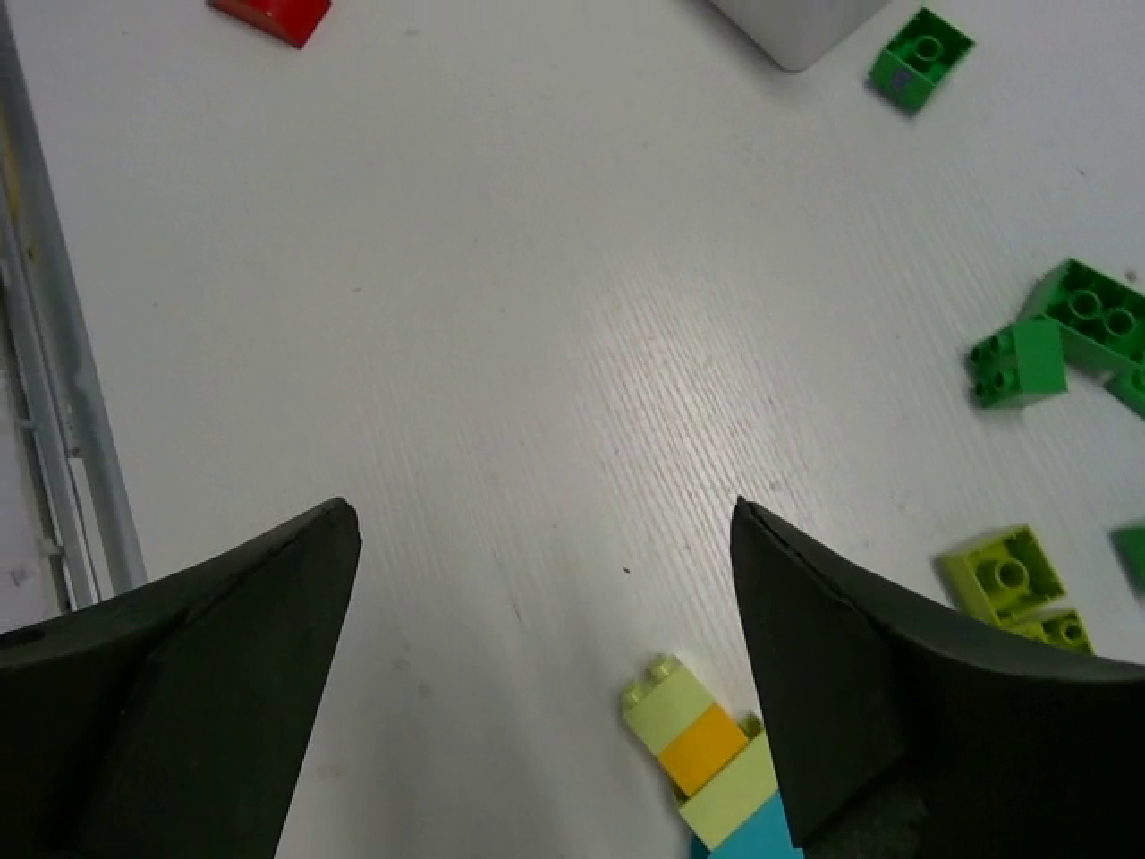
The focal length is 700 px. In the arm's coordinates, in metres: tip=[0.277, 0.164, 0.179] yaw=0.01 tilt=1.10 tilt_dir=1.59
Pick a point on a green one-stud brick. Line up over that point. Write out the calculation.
Green one-stud brick: pixel (927, 45)
Going straight down, the gripper lands at: (570, 558)
Gap right in the image ≈ 0.171 m
Gap up in the image ≈ 0.241 m
Image right, in the arm's axes = (cos(yaw), sin(yaw)) = (cos(0.01), sin(0.01)) = (1.000, 0.010)
Image up, in the arm's axes = (-sin(yaw), cos(yaw)) = (-0.010, 1.000)
Move = gap right * image right + gap up * image up = 0.171 * (1.000, 0.010) + 0.241 * (-0.010, 1.000) = (0.169, 0.243) m
New position = tip + move = (0.277, 0.164) + (0.169, 0.243) = (0.446, 0.407) m
Distance to move = sqrt(0.169^2 + 0.243^2) = 0.296 m
Lined up already (within 0.02 m)? 0.296 >= 0.02, so no
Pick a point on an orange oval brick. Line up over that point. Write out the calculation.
Orange oval brick: pixel (712, 738)
Going straight down, the gripper lands at: (570, 558)
Gap right in the image ≈ 0.057 m
Gap up in the image ≈ -0.071 m
Image right, in the arm's axes = (cos(yaw), sin(yaw)) = (cos(0.01), sin(0.01)) = (1.000, 0.010)
Image up, in the arm's axes = (-sin(yaw), cos(yaw)) = (-0.010, 1.000)
Move = gap right * image right + gap up * image up = 0.057 * (1.000, 0.010) + (-0.071) * (-0.010, 1.000) = (0.058, -0.070) m
New position = tip + move = (0.277, 0.164) + (0.058, -0.070) = (0.335, 0.094) m
Distance to move = sqrt(0.058^2 + (-0.070)^2) = 0.091 m
Lined up already (within 0.02 m)? 0.091 >= 0.02, so no
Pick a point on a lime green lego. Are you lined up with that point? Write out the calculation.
Lime green lego: pixel (1004, 577)
Going straight down, the gripper lands at: (570, 558)
Gap right in the image ≈ 0.186 m
Gap up in the image ≈ -0.008 m
Image right, in the arm's axes = (cos(yaw), sin(yaw)) = (cos(0.01), sin(0.01)) = (1.000, 0.010)
Image up, in the arm's axes = (-sin(yaw), cos(yaw)) = (-0.010, 1.000)
Move = gap right * image right + gap up * image up = 0.186 * (1.000, 0.010) + (-0.008) * (-0.010, 1.000) = (0.186, -0.006) m
New position = tip + move = (0.277, 0.164) + (0.186, -0.006) = (0.463, 0.158) m
Distance to move = sqrt(0.186^2 + (-0.006)^2) = 0.186 m
Lined up (within 0.02 m)? 0.186 >= 0.02, so no
